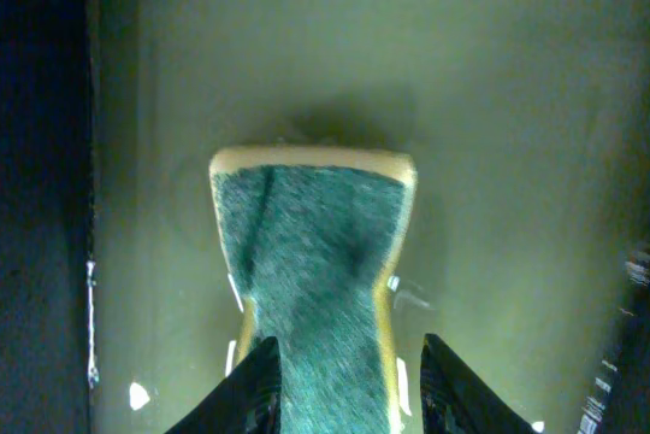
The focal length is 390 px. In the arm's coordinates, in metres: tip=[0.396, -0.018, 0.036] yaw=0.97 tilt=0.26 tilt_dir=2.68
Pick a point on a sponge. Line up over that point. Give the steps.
Sponge: pixel (313, 203)
Where the gripper would land: (352, 328)
Offset right in the image ≈ -0.011 m
Offset up in the image ≈ 0.035 m
Image right, in the arm's axes = (cos(yaw), sin(yaw)) = (cos(0.97), sin(0.97)) = (0.565, 0.825)
Image up, in the arm's axes = (-sin(yaw), cos(yaw)) = (-0.825, 0.565)
Move = offset right × image right + offset up × image up = -0.011 × (0.565, 0.825) + 0.035 × (-0.825, 0.565) = (-0.035, 0.011) m
Target = tip + move = (0.396, -0.018) + (-0.035, 0.011) = (0.361, -0.007) m
Length of the move = √((-0.035)² + 0.011²) = 0.037 m
Already lined up (within 0.02 m)? 0.037 ≥ 0.02, so no
